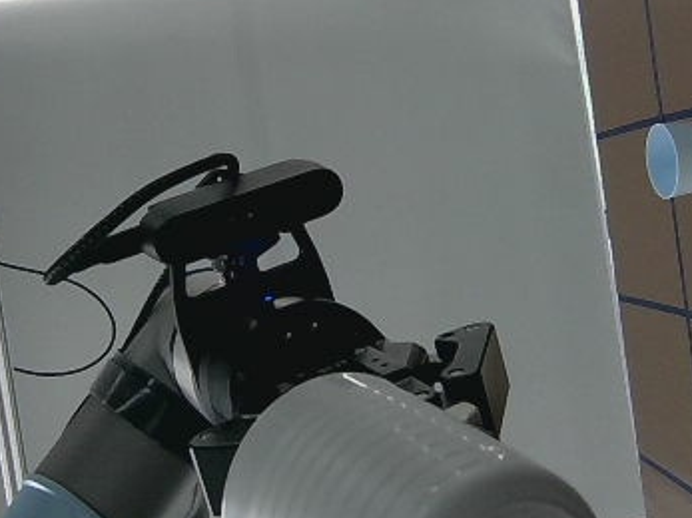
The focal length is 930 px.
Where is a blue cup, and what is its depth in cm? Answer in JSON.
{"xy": [675, 146], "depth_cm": 91.2}
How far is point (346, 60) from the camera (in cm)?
198.7
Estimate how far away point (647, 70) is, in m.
1.149
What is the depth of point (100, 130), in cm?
200.4
